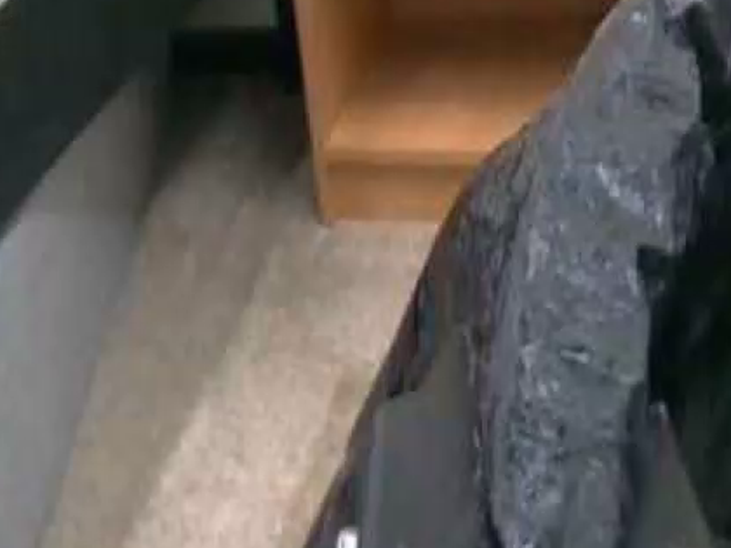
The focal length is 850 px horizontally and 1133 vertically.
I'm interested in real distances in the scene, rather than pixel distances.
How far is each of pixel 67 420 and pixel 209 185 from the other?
0.351 metres

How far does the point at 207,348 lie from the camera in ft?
2.581

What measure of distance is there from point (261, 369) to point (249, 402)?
34 millimetres

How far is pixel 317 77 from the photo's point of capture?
86.0 centimetres

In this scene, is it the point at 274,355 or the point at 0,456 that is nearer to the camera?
the point at 0,456

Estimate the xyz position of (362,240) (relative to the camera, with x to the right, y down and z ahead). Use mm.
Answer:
(-1, -24, 881)

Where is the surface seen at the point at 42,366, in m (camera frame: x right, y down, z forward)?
(-0.238, 0.052, 0.650)

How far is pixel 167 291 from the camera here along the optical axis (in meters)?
0.860

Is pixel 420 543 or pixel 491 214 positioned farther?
pixel 491 214

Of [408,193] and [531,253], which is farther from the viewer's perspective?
[408,193]

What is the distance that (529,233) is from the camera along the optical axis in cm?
12.0

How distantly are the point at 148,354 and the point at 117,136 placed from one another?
0.570ft

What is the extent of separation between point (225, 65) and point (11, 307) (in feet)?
2.186

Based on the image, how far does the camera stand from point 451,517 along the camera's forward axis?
100mm

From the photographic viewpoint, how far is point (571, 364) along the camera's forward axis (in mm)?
107

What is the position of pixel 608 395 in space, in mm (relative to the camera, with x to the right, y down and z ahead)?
(31, 11, 104)

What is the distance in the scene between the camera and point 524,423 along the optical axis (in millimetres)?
103

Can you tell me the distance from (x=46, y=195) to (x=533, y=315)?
61.6 centimetres

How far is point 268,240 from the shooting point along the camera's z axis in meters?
0.903

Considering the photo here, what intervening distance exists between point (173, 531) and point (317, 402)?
14.4 cm

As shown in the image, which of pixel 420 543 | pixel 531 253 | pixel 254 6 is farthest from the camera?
pixel 254 6

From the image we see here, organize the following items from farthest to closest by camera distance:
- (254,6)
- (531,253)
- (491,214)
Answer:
(254,6), (491,214), (531,253)

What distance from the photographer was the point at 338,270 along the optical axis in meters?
0.846
